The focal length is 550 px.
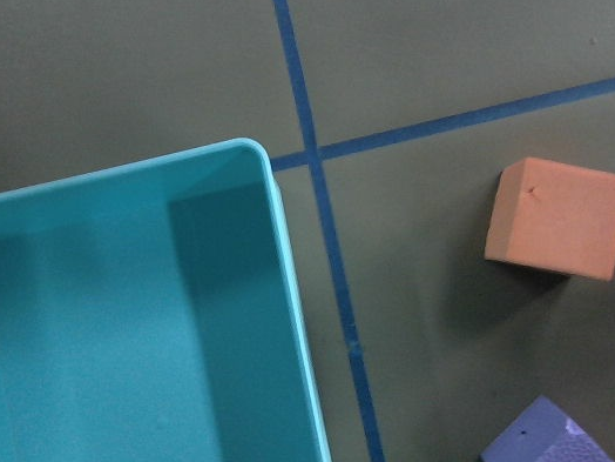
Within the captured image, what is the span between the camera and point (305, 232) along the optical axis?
0.39m

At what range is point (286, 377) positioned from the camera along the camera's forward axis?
386mm

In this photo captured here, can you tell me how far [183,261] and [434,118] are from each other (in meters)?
0.20

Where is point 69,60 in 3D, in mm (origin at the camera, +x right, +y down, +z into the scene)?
(-173, -124, 401)

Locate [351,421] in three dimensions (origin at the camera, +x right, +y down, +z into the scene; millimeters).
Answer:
(31, 133, 383)

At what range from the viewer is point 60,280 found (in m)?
0.40

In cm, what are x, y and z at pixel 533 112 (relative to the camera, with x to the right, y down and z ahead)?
(15.7, -8.3, 37.4)

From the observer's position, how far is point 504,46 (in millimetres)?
376

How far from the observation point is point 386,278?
0.38 m

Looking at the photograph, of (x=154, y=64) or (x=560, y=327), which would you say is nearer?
(x=560, y=327)

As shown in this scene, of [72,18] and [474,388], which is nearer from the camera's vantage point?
[474,388]

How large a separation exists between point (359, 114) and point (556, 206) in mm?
145

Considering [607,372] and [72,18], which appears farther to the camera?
[72,18]

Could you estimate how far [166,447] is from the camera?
39.2 centimetres

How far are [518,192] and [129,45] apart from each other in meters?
0.29

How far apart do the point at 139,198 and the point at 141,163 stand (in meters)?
0.08

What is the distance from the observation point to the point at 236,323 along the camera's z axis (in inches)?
15.30

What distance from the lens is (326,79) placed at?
0.39 metres

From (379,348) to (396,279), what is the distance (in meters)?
0.05

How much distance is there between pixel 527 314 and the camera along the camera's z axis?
374 mm

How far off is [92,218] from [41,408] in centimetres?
14.1
